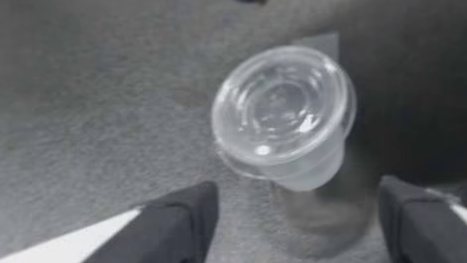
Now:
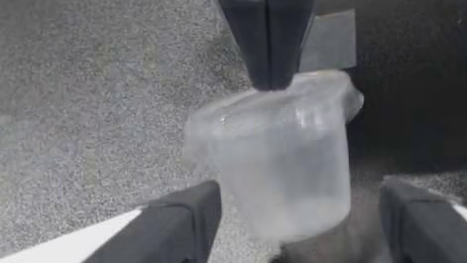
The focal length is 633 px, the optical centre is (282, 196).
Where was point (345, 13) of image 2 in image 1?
[330, 35]
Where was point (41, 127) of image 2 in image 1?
[67, 124]
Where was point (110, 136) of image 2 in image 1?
[128, 131]
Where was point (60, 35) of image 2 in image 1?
[88, 50]
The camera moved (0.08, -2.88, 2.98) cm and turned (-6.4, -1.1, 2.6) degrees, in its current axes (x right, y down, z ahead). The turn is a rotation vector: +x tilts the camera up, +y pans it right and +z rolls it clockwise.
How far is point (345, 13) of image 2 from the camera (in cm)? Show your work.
Same point in image 1: (330, 35)
Lens distortion: small
Corrected for the turn = (330, 35) rotated by (6.4, 1.1, -2.6) degrees = (335, -46)
Disparity in y = -46 - 13 = -59 px
Pixels from centre = -46 - 196 = -242 px
Depth = (focal length * move down - pixels from centre * move ahead) / disparity = (633 * (-2.88) - (-242) * 2.98) / (-59) = (-1823.04 - (-721.16)) / (-59) = -1101.88 / (-59) = 18.7 cm
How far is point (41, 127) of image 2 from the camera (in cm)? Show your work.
Same point in image 1: (67, 124)
Lens distortion: small
Corrected for the turn = (67, 124) rotated by (6.4, 1.1, -2.6) degrees = (72, 62)
Disparity in y = 62 - 127 = -65 px
Pixels from centre = 62 - 196 = -134 px
Depth = (focal length * move down - pixels from centre * move ahead) / disparity = (633 * (-2.88) - (-134) * 2.98) / (-65) = (-1823.04 - (-399.32)) / (-65) = -1423.72 / (-65) = 21.9 cm
